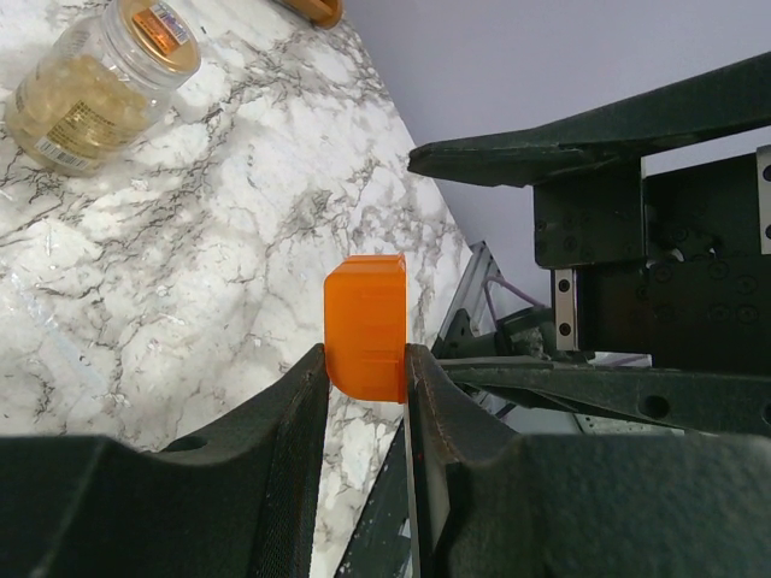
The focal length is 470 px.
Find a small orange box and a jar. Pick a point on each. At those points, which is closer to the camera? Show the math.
Small orange box: pixel (365, 292), depth ~ 13.0 cm
Jar: pixel (105, 83), depth ~ 20.5 cm
Depths: 13.0 < 20.5
Answer: small orange box
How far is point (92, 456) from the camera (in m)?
0.033
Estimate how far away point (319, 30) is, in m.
0.562
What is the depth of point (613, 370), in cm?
15.6
